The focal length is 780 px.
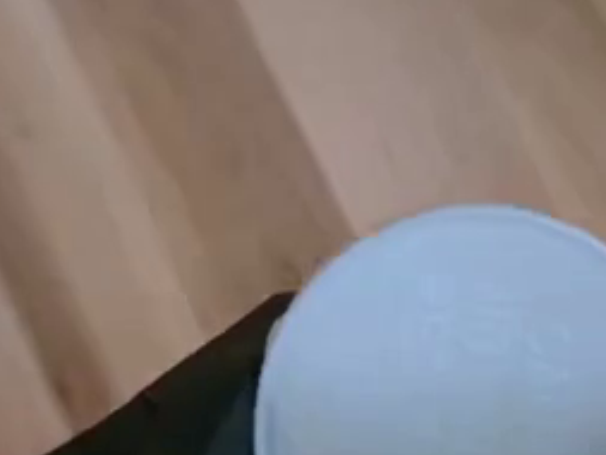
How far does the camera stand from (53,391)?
0.668ft

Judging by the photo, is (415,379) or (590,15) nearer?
(415,379)

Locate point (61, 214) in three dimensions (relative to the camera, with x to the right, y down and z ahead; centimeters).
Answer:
(-5.9, -0.4, 20.1)

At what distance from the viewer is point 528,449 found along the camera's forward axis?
0.074 m

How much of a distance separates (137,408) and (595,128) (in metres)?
0.127

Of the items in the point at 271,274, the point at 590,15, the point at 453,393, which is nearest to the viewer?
the point at 453,393

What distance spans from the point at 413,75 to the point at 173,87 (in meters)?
0.058

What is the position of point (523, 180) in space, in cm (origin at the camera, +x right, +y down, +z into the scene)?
(5.0, -1.0, 17.0)

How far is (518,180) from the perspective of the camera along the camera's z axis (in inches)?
6.70

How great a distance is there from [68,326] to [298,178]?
70mm

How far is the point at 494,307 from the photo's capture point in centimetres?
7.5

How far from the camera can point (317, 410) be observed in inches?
3.01

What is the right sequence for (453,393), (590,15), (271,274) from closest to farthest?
(453,393) < (590,15) < (271,274)

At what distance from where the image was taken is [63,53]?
19.8cm

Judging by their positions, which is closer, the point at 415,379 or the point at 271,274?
the point at 415,379

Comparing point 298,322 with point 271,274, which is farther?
point 271,274

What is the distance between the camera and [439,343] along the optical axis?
75mm

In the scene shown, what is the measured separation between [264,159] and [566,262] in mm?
118

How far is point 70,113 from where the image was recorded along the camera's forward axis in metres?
0.199

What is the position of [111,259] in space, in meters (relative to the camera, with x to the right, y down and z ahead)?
(-0.046, 0.008, 0.198)

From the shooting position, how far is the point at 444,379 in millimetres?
75
